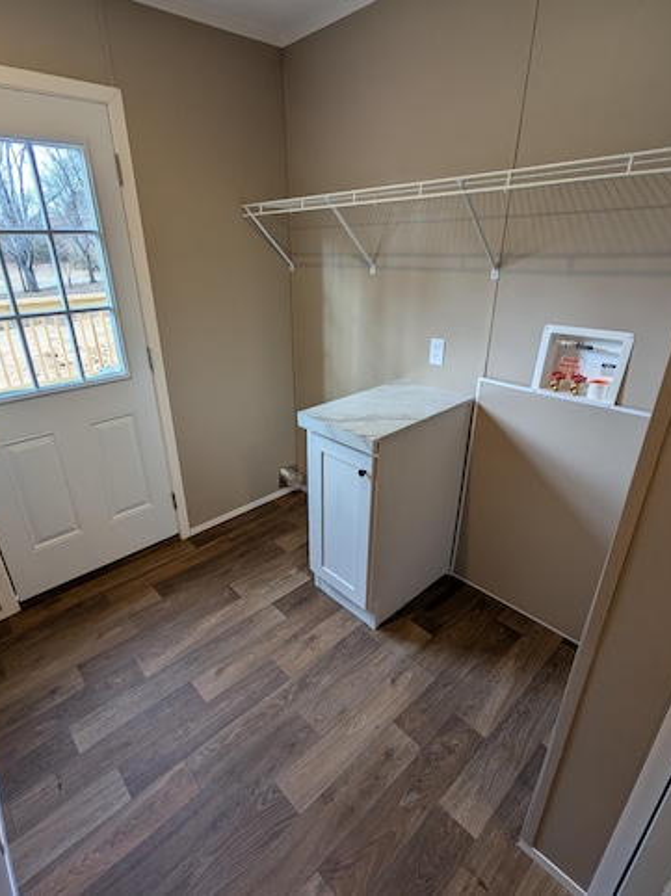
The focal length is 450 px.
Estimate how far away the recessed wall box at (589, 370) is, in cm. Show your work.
Opposite edges: (538, 350), (627, 371)
True size ~ 32.1 cm
Size in pixels = sqrt((627 - 538)**2 + (371 - 350)**2) = 91 px
Depth = focal length * true size / size in pixels = 450 * 32.1 / 91 = 158.7 cm
